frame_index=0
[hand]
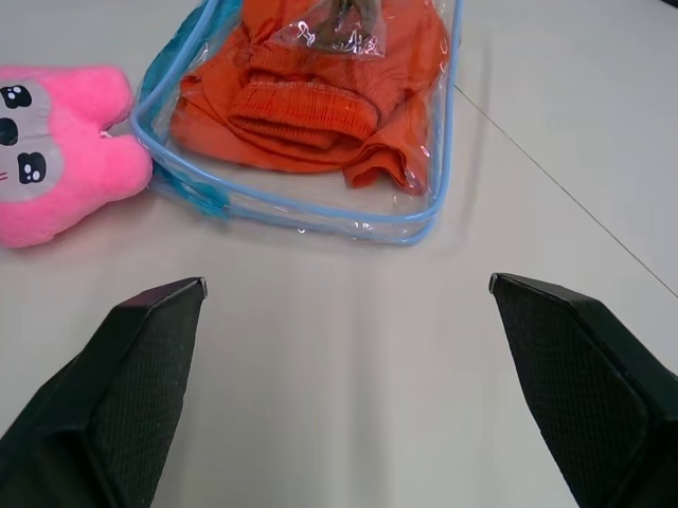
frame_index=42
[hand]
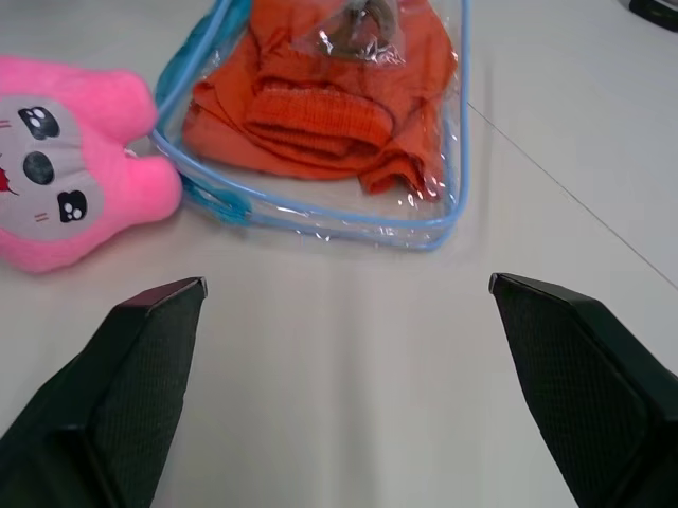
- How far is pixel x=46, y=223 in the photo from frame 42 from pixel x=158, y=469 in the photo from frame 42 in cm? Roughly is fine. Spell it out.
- sixteen centimetres
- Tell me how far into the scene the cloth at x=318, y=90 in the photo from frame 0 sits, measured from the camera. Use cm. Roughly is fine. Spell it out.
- twenty-seven centimetres
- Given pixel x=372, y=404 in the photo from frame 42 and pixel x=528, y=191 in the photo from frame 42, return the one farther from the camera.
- pixel x=528, y=191 in the photo from frame 42
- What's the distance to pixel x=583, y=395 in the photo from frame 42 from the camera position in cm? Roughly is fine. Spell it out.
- seven centimetres
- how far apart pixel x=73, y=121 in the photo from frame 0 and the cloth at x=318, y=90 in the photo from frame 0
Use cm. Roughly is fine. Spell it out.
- fourteen centimetres
